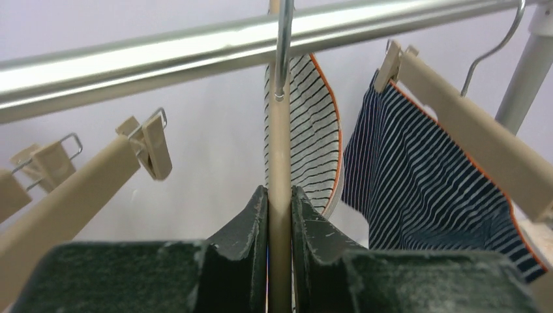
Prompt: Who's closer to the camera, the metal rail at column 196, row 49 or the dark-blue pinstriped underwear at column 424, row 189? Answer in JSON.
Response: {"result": "metal rail"}

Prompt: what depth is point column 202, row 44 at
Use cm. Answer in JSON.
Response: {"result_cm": 11.8}

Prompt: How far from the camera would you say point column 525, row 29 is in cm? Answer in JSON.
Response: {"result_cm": 41.2}

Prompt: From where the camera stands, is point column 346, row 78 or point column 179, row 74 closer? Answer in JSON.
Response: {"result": "point column 179, row 74"}

